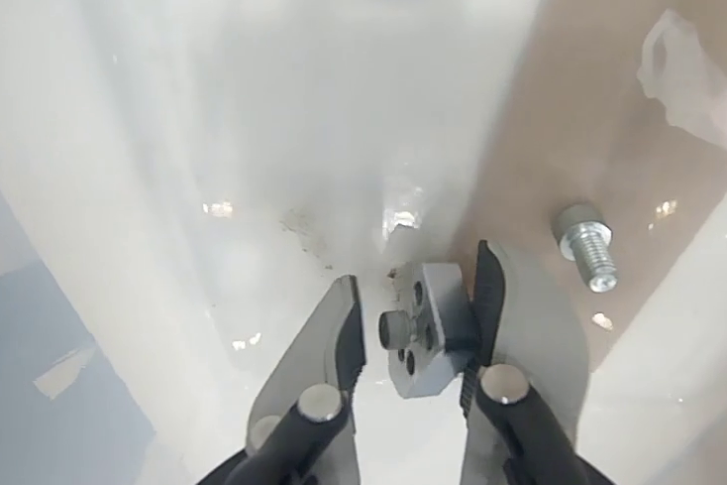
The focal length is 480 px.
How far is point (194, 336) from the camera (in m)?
0.152
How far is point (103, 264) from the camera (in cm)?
12.8
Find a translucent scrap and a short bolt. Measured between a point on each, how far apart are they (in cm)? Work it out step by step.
Translucent scrap: pixel (705, 94), depth ≈ 10.0 cm
Short bolt: pixel (586, 245), depth ≈ 11.5 cm
Offset in the image plane ≈ 3.7 cm
Depth offset = 11.5 - 10.0 = 1.5 cm
Straight-line distance = √(offset in the image plane² + depth offset²) = √(3.7² + 1.5²) = 4.0 cm
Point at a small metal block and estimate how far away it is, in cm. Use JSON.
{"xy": [423, 352], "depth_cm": 11.7}
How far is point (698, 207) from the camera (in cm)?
12.0
